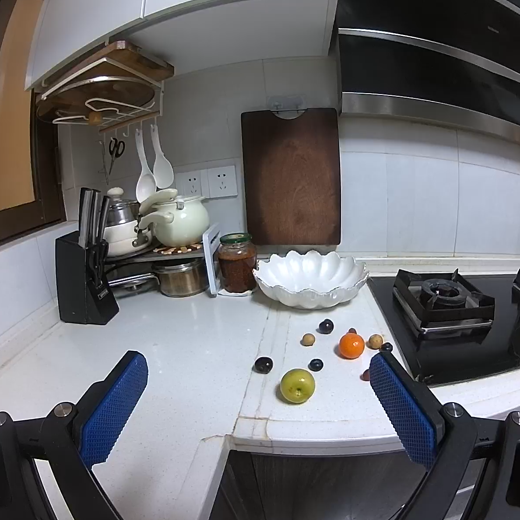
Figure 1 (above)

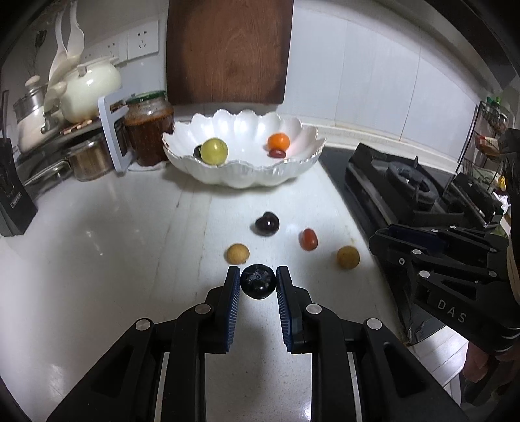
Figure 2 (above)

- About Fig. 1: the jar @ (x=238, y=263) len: 15.7 cm.
